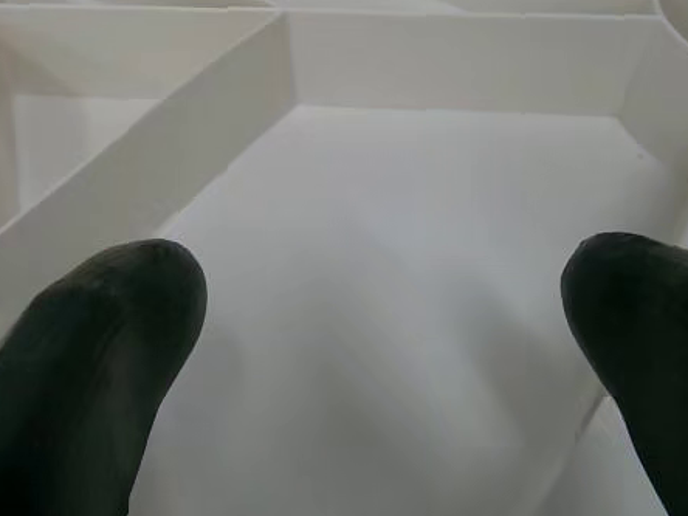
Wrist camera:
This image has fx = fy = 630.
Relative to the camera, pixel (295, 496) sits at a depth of 12.5 cm.
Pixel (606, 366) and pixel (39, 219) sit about 11.3 cm from each other.
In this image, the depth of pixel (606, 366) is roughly 9.3 cm.
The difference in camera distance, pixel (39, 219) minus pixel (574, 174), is -4.2 cm.
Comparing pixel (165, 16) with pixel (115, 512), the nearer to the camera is pixel (115, 512).
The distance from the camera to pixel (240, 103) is 17.2 cm.
